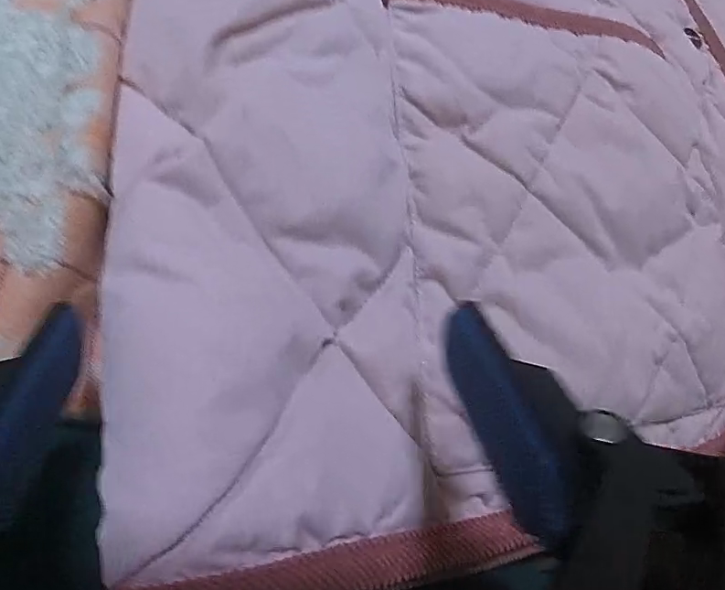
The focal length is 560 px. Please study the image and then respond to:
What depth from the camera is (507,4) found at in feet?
0.626

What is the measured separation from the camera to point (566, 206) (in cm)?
17.3

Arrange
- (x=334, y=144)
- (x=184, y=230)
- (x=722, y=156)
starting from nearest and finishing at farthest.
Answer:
1. (x=184, y=230)
2. (x=334, y=144)
3. (x=722, y=156)

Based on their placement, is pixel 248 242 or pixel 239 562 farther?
pixel 248 242

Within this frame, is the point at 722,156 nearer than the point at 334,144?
No

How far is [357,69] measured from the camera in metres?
0.160

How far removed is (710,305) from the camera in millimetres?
189

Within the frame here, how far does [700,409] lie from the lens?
0.619ft

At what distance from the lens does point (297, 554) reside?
10.8 cm

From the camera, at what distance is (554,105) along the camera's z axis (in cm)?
18.0

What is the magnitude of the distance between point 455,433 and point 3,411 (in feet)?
0.373

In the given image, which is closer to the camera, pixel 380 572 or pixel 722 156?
pixel 380 572

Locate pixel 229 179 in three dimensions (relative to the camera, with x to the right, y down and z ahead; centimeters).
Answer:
(-3.3, -2.8, 13.4)

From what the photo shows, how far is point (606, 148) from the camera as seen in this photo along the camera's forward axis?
182 mm

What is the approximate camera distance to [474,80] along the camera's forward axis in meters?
0.173

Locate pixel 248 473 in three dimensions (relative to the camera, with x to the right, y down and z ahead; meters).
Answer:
(-0.022, 0.037, 0.111)

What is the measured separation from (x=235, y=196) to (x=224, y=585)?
90 millimetres

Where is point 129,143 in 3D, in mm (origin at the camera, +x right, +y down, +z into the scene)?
(-63, -40, 139)

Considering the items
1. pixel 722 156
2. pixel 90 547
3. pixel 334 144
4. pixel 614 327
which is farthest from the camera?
pixel 722 156

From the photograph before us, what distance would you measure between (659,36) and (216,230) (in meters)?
0.236

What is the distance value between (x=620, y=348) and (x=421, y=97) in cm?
10.3

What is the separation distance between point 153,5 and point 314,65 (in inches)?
2.21

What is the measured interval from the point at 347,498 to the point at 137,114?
11.3 cm
